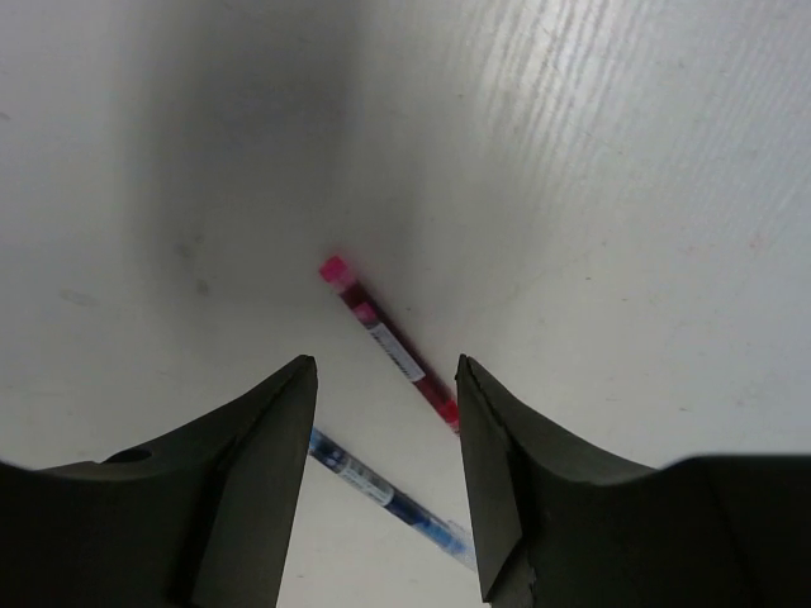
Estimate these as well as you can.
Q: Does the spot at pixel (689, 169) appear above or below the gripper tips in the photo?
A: above
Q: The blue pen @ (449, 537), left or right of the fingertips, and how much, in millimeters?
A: 29 millimeters to the right
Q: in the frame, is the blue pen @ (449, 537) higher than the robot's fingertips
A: no
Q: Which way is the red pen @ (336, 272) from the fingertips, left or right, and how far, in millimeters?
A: 19 millimeters to the left
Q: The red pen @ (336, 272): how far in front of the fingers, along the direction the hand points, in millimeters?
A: 44 millimeters
